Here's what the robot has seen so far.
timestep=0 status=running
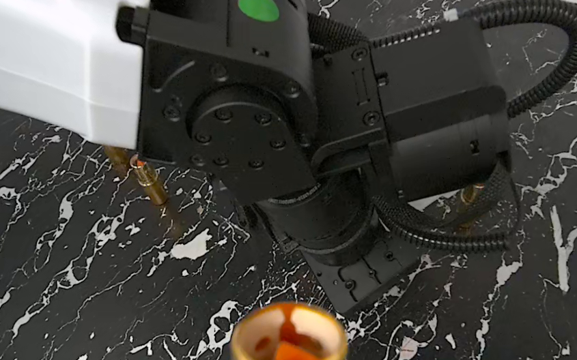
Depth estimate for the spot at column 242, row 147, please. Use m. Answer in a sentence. The distance between the camera and the spot at column 242, row 147 comes out to 0.167 metres.
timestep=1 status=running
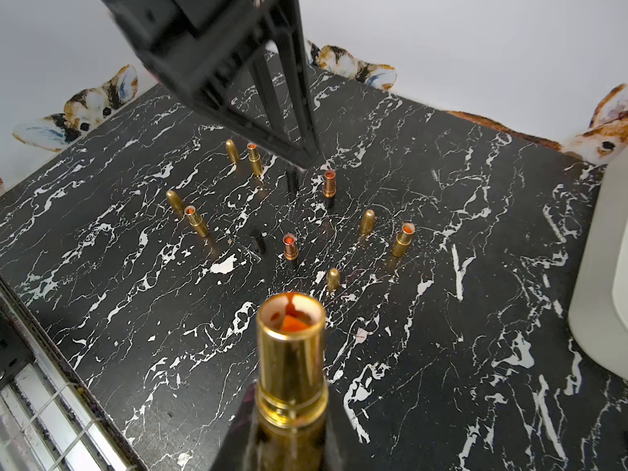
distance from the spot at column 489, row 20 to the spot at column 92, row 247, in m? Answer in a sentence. The distance from the spot at column 489, row 20 to the spot at column 92, row 247 is 0.732 metres.
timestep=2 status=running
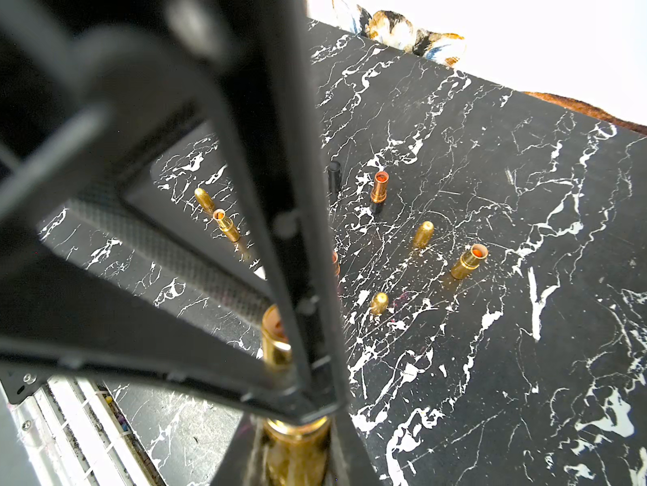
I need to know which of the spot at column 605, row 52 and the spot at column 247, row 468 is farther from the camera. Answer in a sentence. Depth comparison of the spot at column 605, row 52 and the spot at column 247, row 468: the farther is the spot at column 605, row 52.
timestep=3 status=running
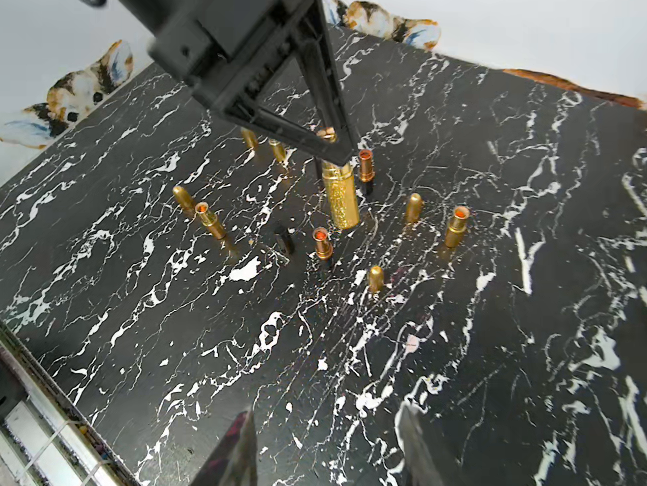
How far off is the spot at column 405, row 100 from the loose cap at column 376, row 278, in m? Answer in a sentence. The distance separating the loose cap at column 376, row 278 and the spot at column 405, row 100 is roughly 0.307 metres.
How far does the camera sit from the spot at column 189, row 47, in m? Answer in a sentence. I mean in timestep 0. The camera sees the spot at column 189, row 47 at a depth of 0.146 metres.
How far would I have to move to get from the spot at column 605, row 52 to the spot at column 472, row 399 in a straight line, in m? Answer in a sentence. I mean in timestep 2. The spot at column 605, row 52 and the spot at column 472, row 399 are 0.467 metres apart.
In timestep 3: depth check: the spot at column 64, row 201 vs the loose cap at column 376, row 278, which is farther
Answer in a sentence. Of the spot at column 64, row 201 and the loose cap at column 376, row 278, the more remote from the camera is the spot at column 64, row 201.
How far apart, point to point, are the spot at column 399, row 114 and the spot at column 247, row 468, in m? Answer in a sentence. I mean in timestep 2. Between the spot at column 399, row 114 and the spot at column 247, row 468, the distance is 0.500 metres.
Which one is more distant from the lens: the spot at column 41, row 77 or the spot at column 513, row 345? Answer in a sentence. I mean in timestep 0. Between the spot at column 41, row 77 and the spot at column 513, row 345, the greater distance from the camera belongs to the spot at column 513, row 345.
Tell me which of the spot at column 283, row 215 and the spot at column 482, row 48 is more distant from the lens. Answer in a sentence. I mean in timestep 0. Of the two, the spot at column 283, row 215 and the spot at column 482, row 48, the farther is the spot at column 283, row 215.
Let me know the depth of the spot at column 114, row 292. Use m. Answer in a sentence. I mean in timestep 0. From the lens, the spot at column 114, row 292 is about 0.428 metres away.
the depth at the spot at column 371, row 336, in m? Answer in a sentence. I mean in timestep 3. The spot at column 371, row 336 sits 0.374 metres from the camera.
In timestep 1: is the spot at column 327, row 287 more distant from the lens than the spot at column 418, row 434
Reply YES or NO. YES.
